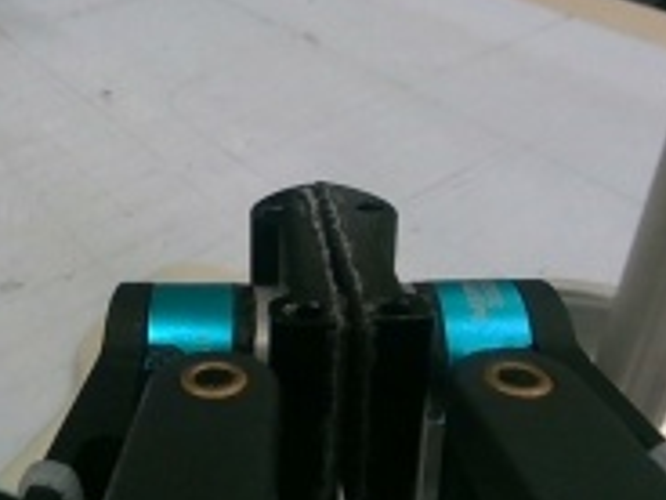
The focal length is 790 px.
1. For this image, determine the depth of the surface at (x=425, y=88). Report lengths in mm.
387 millimetres
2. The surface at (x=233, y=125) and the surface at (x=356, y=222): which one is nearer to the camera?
The surface at (x=356, y=222)
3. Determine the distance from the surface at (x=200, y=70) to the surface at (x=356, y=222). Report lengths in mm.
334 millimetres
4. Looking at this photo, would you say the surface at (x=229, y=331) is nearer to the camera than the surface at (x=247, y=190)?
Yes
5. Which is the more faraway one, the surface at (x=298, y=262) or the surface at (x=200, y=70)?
The surface at (x=200, y=70)
